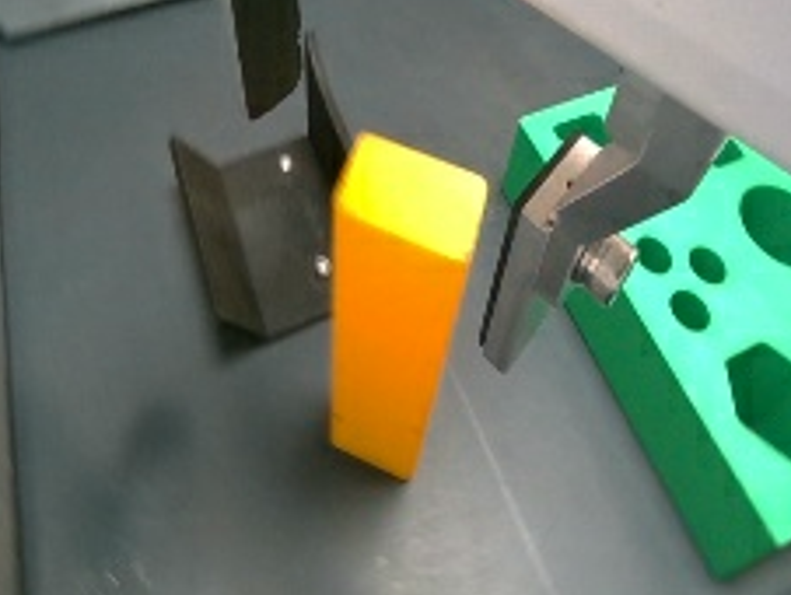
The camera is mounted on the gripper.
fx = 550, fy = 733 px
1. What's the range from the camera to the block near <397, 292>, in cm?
Approx. 21 cm
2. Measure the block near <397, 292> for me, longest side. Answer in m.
Approx. 0.15 m
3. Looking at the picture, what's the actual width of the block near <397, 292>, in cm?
Approx. 5 cm
